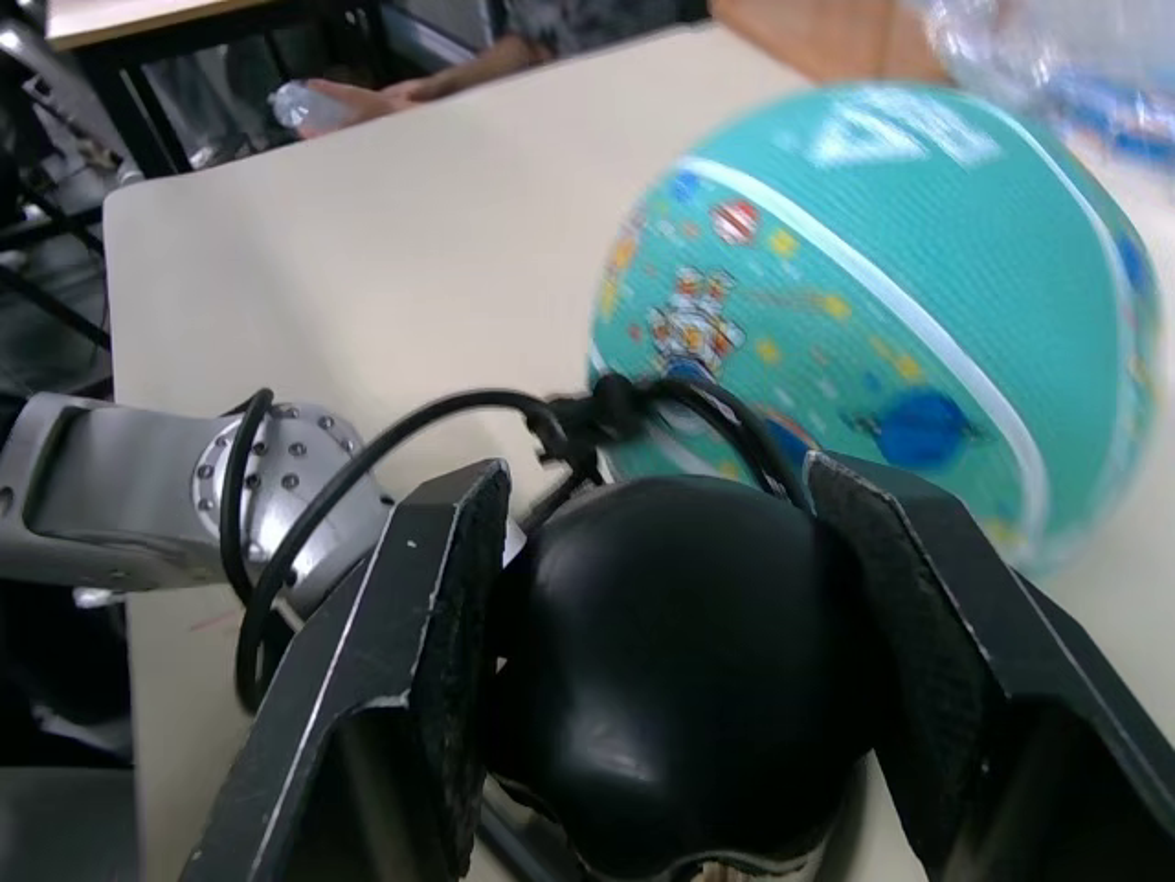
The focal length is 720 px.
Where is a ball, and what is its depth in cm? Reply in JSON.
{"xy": [887, 261], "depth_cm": 17.0}
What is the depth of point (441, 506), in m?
0.08
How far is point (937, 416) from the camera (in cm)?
16.9
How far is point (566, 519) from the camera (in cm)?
8.7
